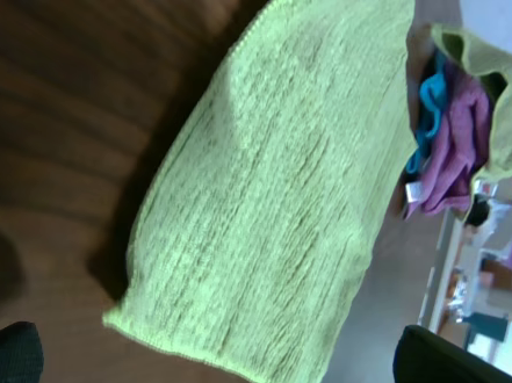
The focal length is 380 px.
<question>fingertips to the cloth at x=460, y=151, forward component along the gripper's pointing direction only in centimetres? Number only.</question>
<answer>34</answer>
<question>Operator question: is the cloth at x=460, y=151 on the right of the gripper?</question>
<answer>yes</answer>
